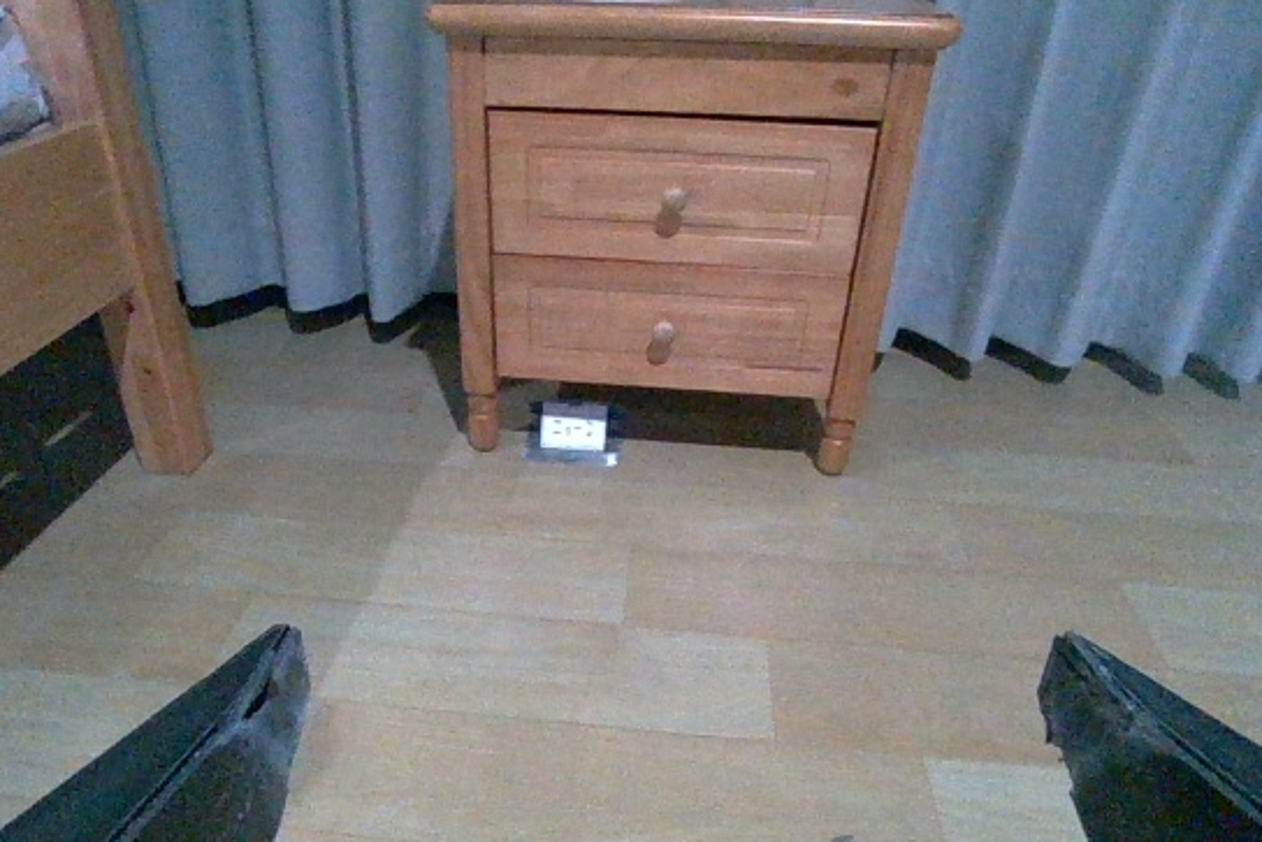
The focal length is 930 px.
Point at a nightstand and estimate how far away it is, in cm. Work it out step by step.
Position in the image: (685, 158)
Endpoints: (454, 201), (899, 231)
Size in pixels = √((899 - 454)² + (231 - 201)²) = 446 px
Real size ≈ 44.3 cm
Depth = focal length × real size / size in pixels = 930 × 44.3 / 446 = 92.4 cm
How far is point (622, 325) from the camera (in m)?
1.00
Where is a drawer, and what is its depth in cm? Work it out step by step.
Position in the image: (585, 186)
Endpoints: (491, 182), (864, 202)
Size in pixels = √((864 - 491)² + (202 - 182)²) = 374 px
Real size ≈ 36.9 cm
Depth = focal length × real size / size in pixels = 930 × 36.9 / 374 = 91.8 cm
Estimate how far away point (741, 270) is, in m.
0.95
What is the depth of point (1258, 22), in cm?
105.7
